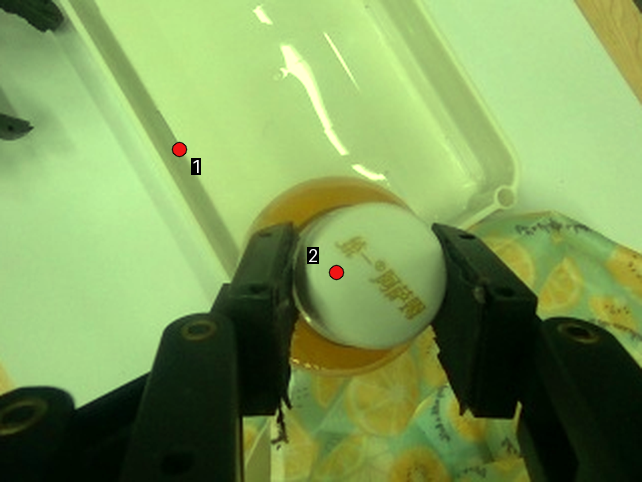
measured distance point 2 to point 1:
0.239 m.
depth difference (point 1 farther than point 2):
0.206 m.
